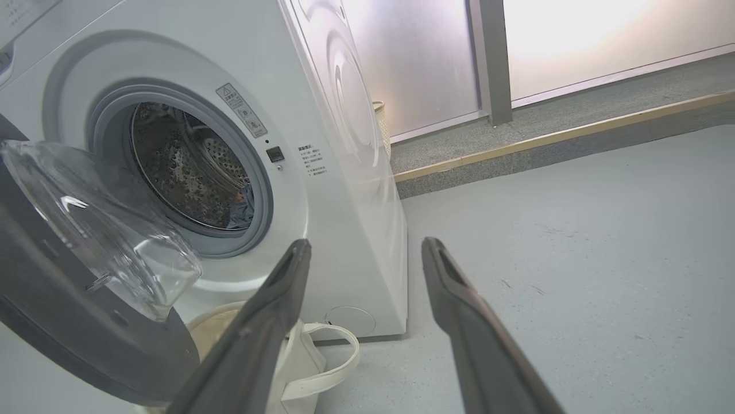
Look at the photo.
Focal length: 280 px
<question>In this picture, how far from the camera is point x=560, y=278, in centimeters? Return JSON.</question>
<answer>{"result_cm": 65.2}</answer>
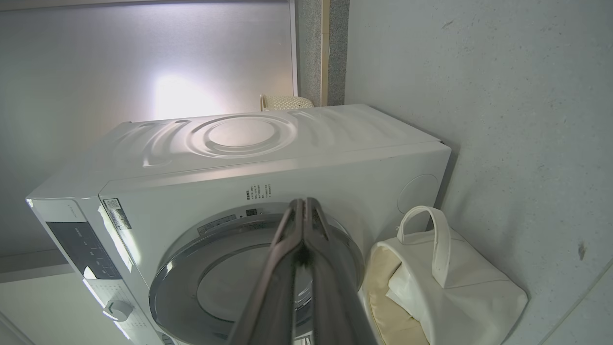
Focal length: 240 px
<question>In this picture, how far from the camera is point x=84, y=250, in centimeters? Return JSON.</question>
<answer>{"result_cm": 42.7}</answer>
